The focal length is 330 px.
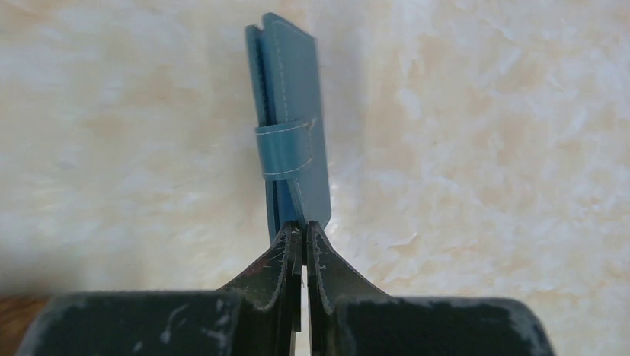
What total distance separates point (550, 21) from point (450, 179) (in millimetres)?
146

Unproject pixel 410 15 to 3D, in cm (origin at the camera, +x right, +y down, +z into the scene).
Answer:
(6.8, -11.5, 23.4)

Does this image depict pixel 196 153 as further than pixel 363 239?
No

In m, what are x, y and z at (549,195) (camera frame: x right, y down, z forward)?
(0.198, 0.015, 0.276)

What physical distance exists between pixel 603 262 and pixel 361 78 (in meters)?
0.28

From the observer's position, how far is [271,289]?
7.5 cm

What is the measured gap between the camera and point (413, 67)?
9.39 inches

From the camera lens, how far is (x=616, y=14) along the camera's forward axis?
0.27m

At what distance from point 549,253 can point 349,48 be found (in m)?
0.24

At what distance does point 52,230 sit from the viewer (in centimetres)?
20.4

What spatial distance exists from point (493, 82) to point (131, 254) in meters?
0.29

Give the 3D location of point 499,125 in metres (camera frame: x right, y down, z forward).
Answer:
(0.145, -0.042, 0.258)

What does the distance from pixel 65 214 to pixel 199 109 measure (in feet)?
0.35

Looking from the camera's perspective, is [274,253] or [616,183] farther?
[616,183]

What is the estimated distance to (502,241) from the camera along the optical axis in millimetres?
272

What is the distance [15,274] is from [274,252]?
0.21m

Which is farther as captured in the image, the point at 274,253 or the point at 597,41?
the point at 597,41

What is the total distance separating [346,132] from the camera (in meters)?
0.23

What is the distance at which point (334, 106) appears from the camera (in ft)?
0.76

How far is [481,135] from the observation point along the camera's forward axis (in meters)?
0.26

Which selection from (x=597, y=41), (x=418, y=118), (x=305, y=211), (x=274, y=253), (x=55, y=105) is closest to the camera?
(x=274, y=253)

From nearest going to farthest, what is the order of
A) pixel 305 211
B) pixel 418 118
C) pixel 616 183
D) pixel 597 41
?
pixel 305 211 → pixel 418 118 → pixel 597 41 → pixel 616 183

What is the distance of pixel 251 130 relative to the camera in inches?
8.72
